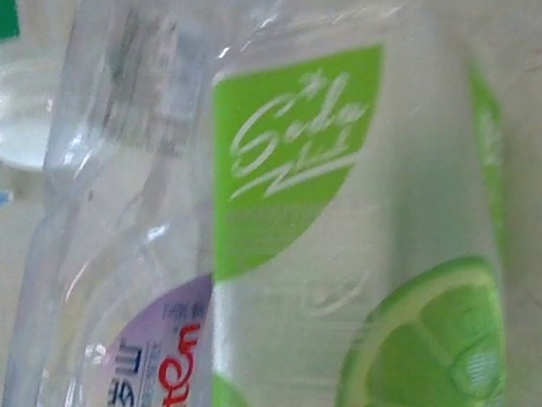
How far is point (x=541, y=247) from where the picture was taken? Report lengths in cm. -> Approx. 12.7 centimeters.
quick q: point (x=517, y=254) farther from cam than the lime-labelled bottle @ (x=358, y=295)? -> Yes.
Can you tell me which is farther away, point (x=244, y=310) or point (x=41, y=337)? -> Point (x=41, y=337).
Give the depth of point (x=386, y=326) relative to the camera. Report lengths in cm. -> Approx. 8.8 centimeters.
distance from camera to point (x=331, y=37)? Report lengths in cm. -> Approx. 10.1 centimeters.
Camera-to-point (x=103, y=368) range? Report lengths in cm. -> Approx. 14.0 centimeters.
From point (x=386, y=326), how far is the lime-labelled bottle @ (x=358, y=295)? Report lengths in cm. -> Approx. 0.7 centimeters.
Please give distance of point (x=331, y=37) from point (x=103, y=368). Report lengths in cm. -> Approx. 9.7 centimeters.
